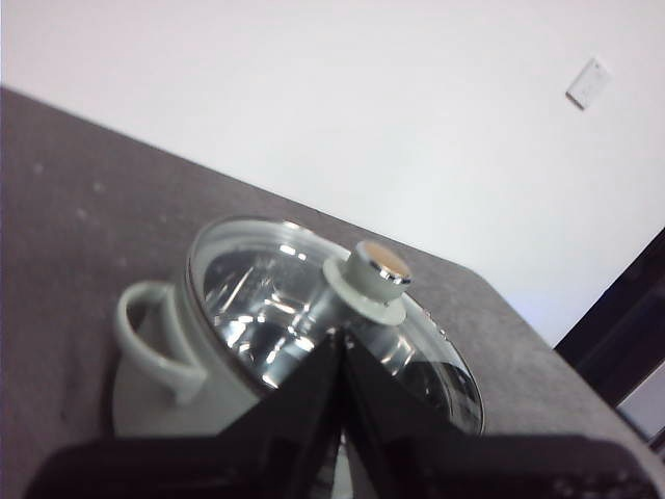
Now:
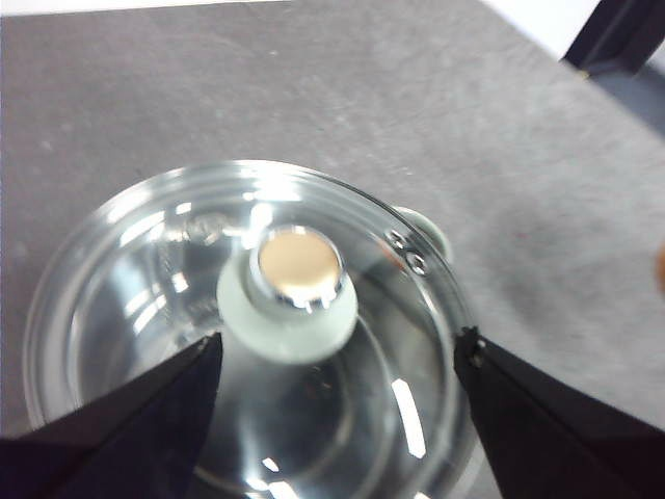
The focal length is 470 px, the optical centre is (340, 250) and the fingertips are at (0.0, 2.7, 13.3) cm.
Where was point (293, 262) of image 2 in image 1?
[383, 256]
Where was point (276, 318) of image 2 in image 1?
[360, 290]
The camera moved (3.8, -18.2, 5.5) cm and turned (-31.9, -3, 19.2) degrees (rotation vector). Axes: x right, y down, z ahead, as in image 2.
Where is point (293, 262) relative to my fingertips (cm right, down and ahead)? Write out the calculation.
Match in image 1: (383, 256)
Lens distortion: small
With the camera's turn undone = (383, 256) rotated by (31.9, 3, -19.2) degrees = (367, -53)
Parallax in y = -53 - 262 = -315 px
Pixels from centre = -53 - 250 = -303 px
Depth = (focal length * move down - pixels from centre * move ahead) / parallax = (470 * (-18.2) - (-303) * 5.5) / (-315) = (-8554 - (-1666.5)) / (-315) = -6887.5 / (-315) = 21.9 cm
Right of the camera = (x - centre x) * depth / focal length = (293 - 340) * 21.9 / 470 = -2.2 cm
Down from the camera = (y - centre y) * depth / focal length = (262 - 250) * 21.9 / 470 = 0.6 cm
Offset = (right, down, depth) - fingertips = (-2.2, 0.6, 21.9) - (0.0, 2.7, 13.3) = (-2.2, -2.1, 8.6) cm
Would closing now pinch that exact spot? no
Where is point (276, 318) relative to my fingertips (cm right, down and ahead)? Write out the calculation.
Match in image 1: (360, 290)
Lens distortion: small
With the camera's turn undone = (360, 290) rotated by (31.9, 3, -19.2) degrees = (354, 0)
Parallax in y = 0 - 318 = -318 px
Pixels from centre = 0 - 250 = -250 px
Depth = (focal length * move down - pixels from centre * move ahead) / parallax = (470 * (-18.2) - (-250) * 5.5) / (-318) = (-8554 - (-1375)) / (-318) = -7179 / (-318) = 22.6 cm
Right of the camera = (x - centre x) * depth / focal length = (276 - 340) * 22.6 / 470 = -3.1 cm
Down from the camera = (y - centre y) * depth / focal length = (318 - 250) * 22.6 / 470 = 3.3 cm
Offset = (right, down, depth) - fingertips = (-3.1, 3.3, 22.6) - (0.0, 2.7, 13.3) = (-3.1, 0.6, 9.3) cm
Would closing now pinch that exact spot? no
